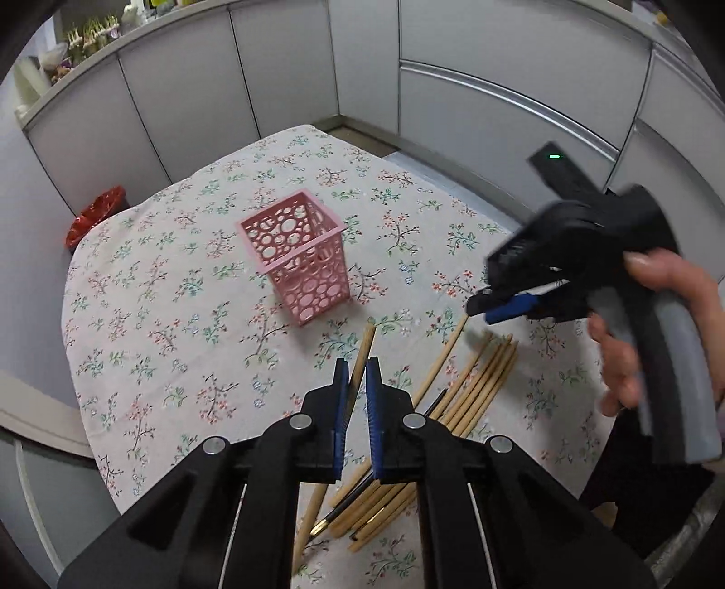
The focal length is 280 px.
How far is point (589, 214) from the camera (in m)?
0.099
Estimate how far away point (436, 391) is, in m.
0.236
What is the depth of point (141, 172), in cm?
69.6
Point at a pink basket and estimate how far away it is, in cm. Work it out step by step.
Pixel: (293, 238)
Opposite edges: (275, 202), (335, 304)
Apparent size = √((335 - 275)² + (304 - 202)²) = 118 px
Physical size ≈ 11.7 cm
Depth = focal length · physical size / apparent size = 280 · 11.7 / 118 = 27.8 cm
